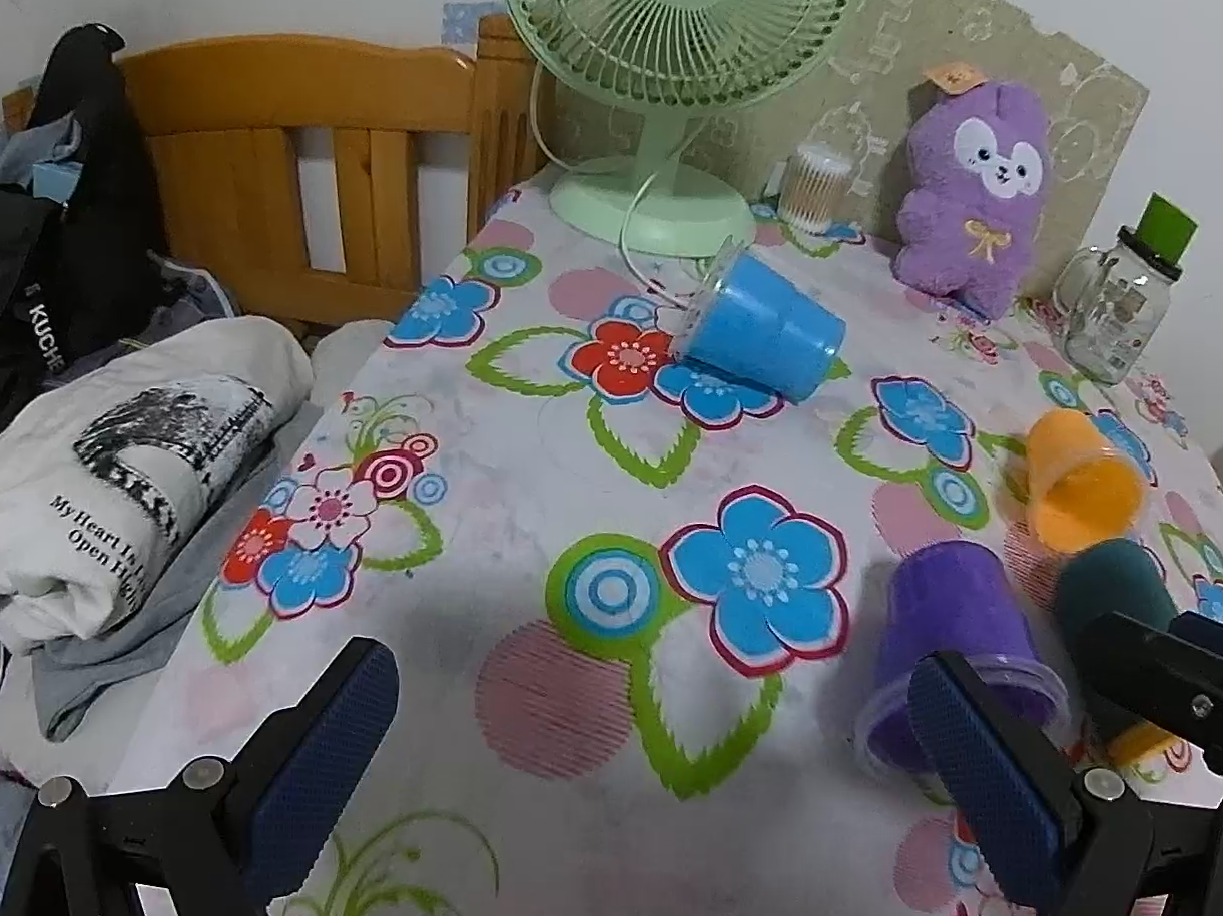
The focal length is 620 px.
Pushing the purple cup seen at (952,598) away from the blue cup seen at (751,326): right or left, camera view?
right

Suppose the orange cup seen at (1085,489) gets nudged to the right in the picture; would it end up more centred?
no

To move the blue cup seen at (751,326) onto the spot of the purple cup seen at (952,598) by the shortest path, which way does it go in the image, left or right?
right

